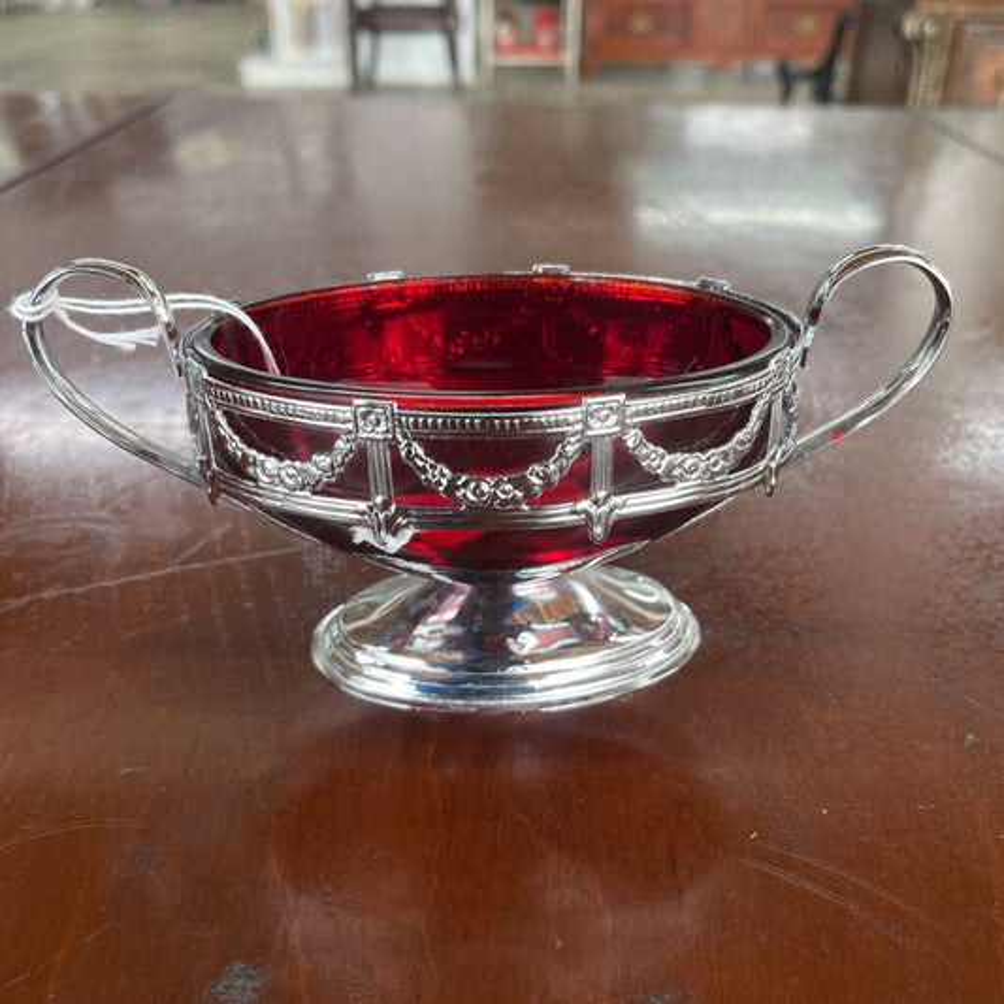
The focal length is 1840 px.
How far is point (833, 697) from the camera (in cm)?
33.6
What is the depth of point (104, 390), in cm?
48.6
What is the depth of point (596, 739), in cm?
32.3
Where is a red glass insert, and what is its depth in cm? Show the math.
Position in the image: (498, 336)
Opposite edges: (211, 340), (769, 332)
Span in the image = sqrt((769 - 211)^2 + (340 - 332)^2) = 558 px
Physical span ≈ 11.3 cm
Distance from the camera = focal length * physical span / span in the image = 1840 * 11.3 / 558 = 37.3 cm
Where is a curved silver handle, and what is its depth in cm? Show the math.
Position in the image: (78, 394)
Opposite edges: (66, 264), (198, 486)
Span in the image = sqrt((198 - 66)^2 + (486 - 264)^2) = 258 px
Physical span ≈ 4.7 cm
Distance from the camera = focal length * physical span / span in the image = 1840 * 4.7 / 258 = 33.5 cm
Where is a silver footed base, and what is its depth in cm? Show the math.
Position in the image: (505, 641)
Opposite edges: (313, 648), (697, 633)
Span in the image = sqrt((697 - 313)^2 + (648 - 633)^2) = 384 px
Physical span ≈ 7.1 cm
Distance from the camera = focal length * physical span / span in the image = 1840 * 7.1 / 384 = 34.0 cm
